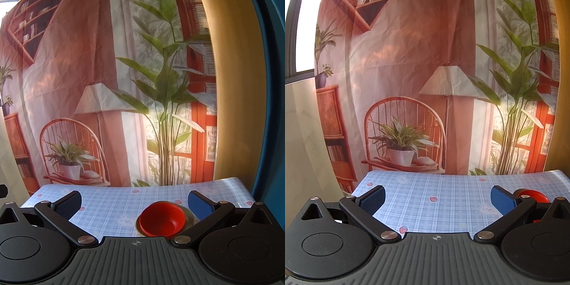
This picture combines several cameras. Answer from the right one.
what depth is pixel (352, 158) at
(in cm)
89.3 cm.
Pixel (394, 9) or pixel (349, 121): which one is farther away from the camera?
Pixel (349, 121).
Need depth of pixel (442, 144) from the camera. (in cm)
73.9 cm.
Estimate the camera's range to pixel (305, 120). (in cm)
87.1 cm.
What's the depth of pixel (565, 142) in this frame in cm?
65.2 cm.
